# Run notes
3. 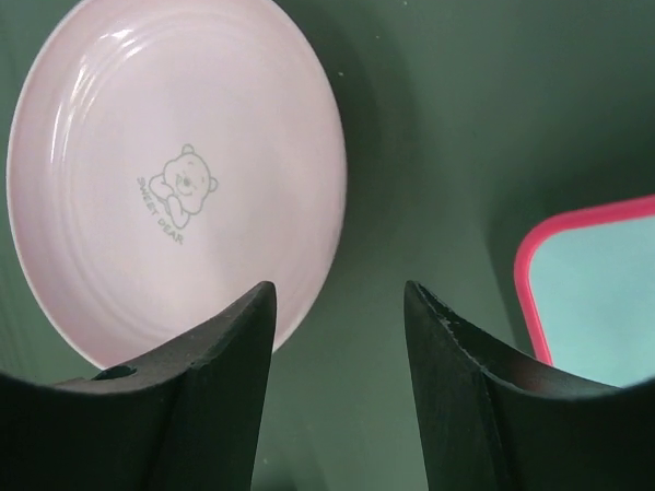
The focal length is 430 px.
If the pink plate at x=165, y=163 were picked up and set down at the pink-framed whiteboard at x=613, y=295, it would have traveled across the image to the right.
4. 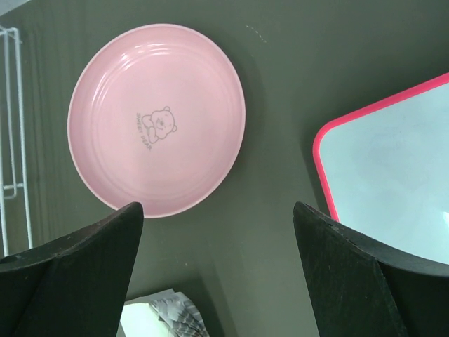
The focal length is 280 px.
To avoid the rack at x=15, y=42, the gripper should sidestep right.
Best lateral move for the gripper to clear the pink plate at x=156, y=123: right.
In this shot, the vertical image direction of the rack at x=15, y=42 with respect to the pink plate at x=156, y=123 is up.
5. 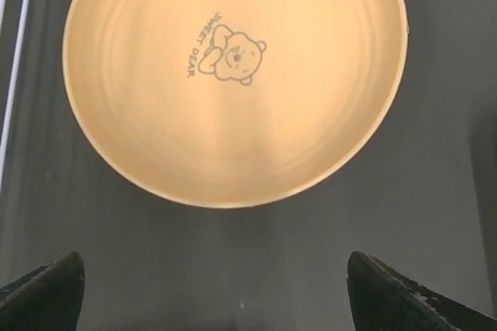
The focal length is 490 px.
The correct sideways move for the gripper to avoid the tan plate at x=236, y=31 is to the left.
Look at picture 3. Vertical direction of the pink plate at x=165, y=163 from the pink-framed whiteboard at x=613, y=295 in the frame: up
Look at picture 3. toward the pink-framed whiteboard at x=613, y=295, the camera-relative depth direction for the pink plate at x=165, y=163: closer
